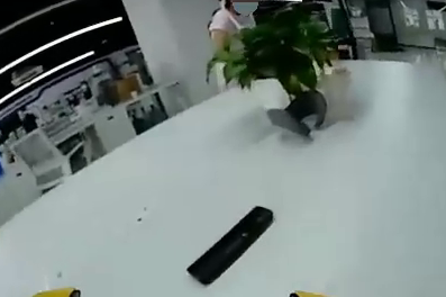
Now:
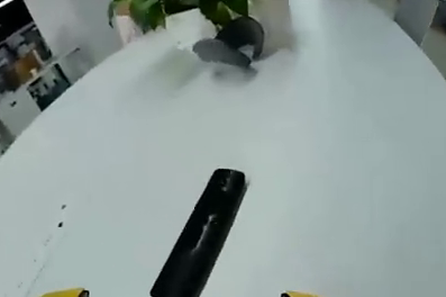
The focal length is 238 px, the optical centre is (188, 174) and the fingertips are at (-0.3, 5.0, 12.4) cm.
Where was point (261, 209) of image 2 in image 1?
[282, 238]
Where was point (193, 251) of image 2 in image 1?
[225, 251]
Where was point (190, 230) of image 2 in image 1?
[227, 238]
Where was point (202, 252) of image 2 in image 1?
[231, 253]
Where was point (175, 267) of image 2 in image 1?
[209, 258]
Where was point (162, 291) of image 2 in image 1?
[196, 270]
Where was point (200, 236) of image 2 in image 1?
[233, 243]
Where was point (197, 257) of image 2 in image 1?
[226, 255]
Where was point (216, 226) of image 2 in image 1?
[244, 240]
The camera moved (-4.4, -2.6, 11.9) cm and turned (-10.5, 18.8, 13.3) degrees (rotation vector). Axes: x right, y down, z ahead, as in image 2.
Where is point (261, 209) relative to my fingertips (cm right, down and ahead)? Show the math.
Same point in image 1: (282, 238)
Lens distortion: too large to triangulate
Estimated depth: about 22.4 cm
Right of the camera: about 7.1 cm
Down from the camera: about 3.4 cm
From the fingertips = (right, down, depth) - fingertips = (7.1, 3.4, 22.4) - (-0.3, 5.0, 12.4) = (7.4, -1.6, 10.0) cm
Between the fingers? no
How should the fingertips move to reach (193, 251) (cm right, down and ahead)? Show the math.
Same point in image 1: (225, 251)
Lens distortion: small
With the camera's turn undone = (225, 251) rotated by (10.5, -18.8, -13.3) degrees = (158, 204)
Parallax in y = 204 - 251 = -47 px
Pixels from centre = 204 - 174 = 30 px
Depth = (focal length * move down - pixels from centre * move ahead) / parallax = (238 * (-2.6) - 30 * 11.9) / (-47) = (-618.8 - 357) / (-47) = -975.8 / (-47) = 20.8 cm
Right of the camera: about 0.5 cm
Down from the camera: about 7.0 cm
From the fingertips = (right, down, depth) - fingertips = (0.5, 7.0, 20.8) - (-0.3, 5.0, 12.4) = (0.8, 2.0, 8.4) cm
Between the fingers? no
